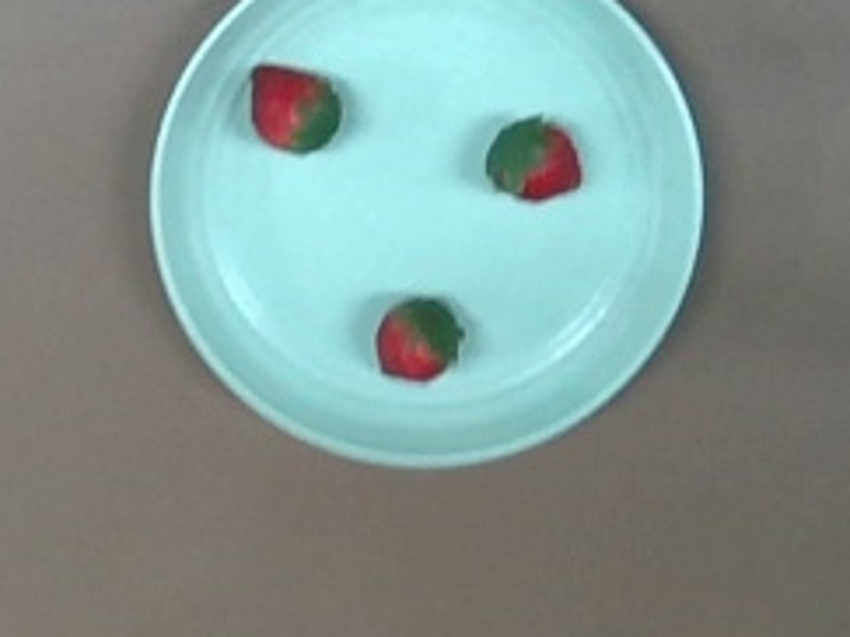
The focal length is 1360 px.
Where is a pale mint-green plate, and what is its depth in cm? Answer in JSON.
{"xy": [449, 33], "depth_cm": 50.1}
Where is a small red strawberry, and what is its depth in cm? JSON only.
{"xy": [533, 166], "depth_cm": 49.0}
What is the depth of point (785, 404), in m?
0.524
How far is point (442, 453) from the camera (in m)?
0.516
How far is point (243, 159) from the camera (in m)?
0.516
